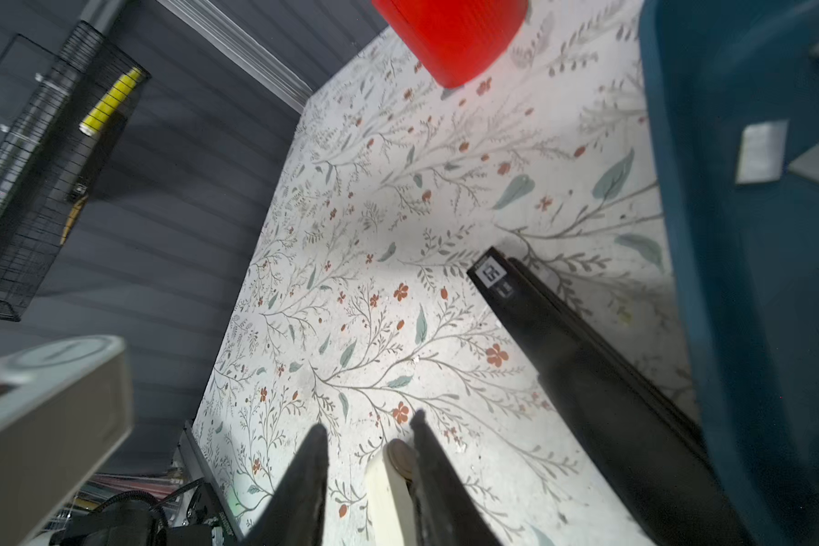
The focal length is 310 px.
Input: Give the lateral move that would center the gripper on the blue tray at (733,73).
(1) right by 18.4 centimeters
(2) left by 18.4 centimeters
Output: 1
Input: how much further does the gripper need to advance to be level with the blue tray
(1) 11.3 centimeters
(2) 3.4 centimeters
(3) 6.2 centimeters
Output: 1
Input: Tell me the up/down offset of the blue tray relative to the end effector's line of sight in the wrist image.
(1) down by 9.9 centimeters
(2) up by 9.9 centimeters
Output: 2
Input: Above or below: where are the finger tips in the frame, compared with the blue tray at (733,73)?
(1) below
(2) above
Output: 1
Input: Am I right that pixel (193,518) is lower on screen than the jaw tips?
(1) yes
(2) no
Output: 1
